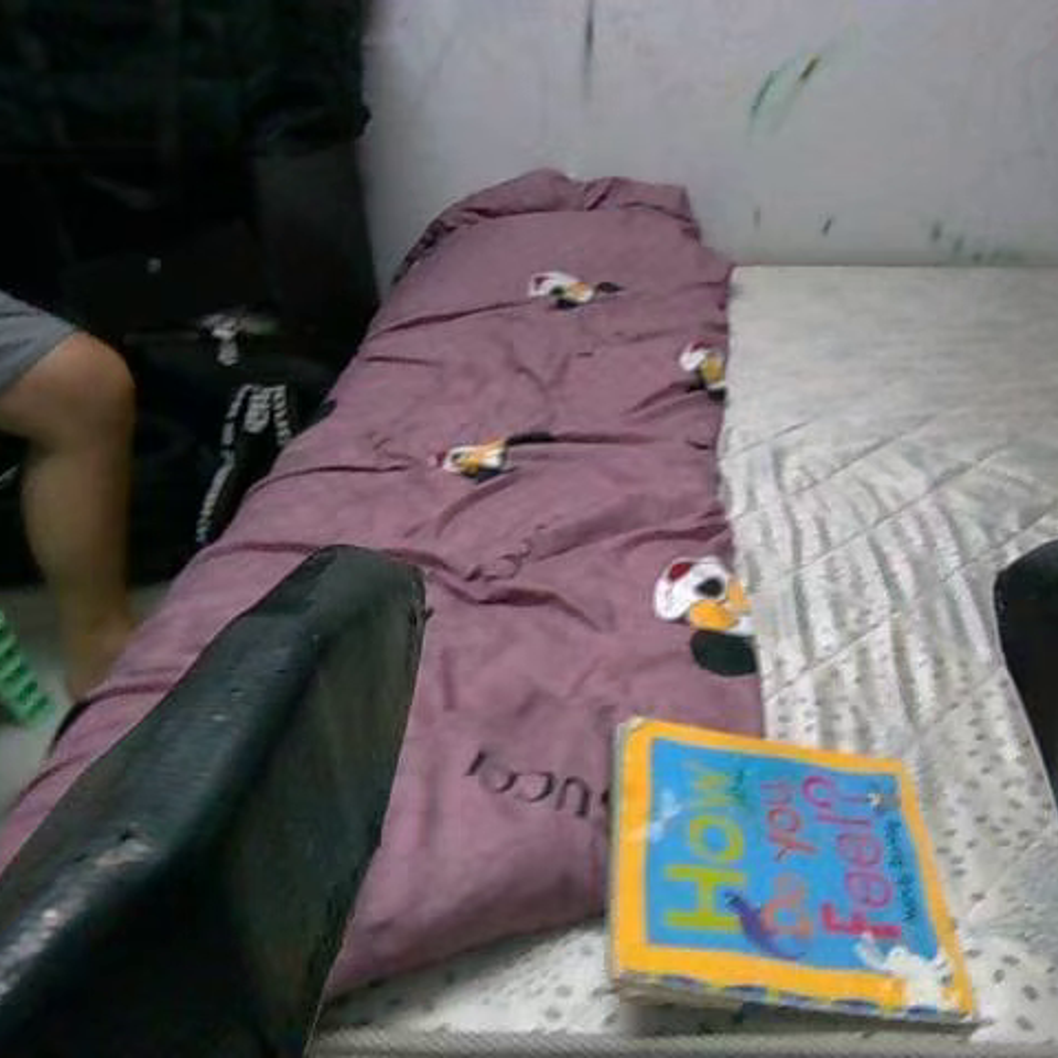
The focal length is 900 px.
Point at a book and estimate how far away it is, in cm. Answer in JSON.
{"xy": [785, 873], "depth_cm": 46.4}
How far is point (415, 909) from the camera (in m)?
0.407
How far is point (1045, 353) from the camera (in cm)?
113.8
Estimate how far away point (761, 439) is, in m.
0.935
